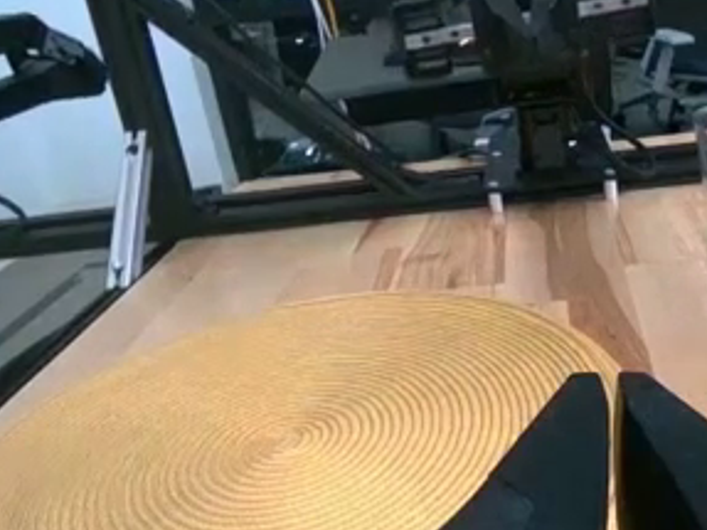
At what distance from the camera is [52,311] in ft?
2.334

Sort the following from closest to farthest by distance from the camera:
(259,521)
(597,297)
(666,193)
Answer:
(259,521) → (597,297) → (666,193)

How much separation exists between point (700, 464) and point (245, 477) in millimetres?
375

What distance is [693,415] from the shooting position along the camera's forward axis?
83 mm

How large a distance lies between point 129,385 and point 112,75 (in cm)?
34.2

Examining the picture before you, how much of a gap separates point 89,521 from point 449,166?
1.736 feet

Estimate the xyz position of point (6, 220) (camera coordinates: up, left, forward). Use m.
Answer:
(0.046, 0.349, 0.921)

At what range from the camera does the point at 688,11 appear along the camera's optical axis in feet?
3.313

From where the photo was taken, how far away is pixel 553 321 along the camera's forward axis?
505mm

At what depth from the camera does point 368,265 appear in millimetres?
671

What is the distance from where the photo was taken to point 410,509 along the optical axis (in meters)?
0.369

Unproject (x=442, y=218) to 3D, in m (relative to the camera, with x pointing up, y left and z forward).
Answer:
(0.043, -0.084, 0.742)

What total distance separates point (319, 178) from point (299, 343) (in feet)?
1.083

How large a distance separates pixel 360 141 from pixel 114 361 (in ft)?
1.012

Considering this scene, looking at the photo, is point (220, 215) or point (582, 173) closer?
point (582, 173)

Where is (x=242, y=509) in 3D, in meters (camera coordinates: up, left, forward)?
(-0.116, 0.050, 0.401)

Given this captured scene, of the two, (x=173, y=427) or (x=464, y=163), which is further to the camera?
(x=464, y=163)

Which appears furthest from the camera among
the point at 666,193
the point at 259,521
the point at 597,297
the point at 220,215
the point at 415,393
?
the point at 220,215

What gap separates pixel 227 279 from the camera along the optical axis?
0.705 metres

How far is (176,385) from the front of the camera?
0.537 meters

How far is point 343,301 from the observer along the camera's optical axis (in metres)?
0.606

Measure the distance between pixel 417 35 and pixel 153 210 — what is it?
0.347m

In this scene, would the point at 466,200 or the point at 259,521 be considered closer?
the point at 259,521
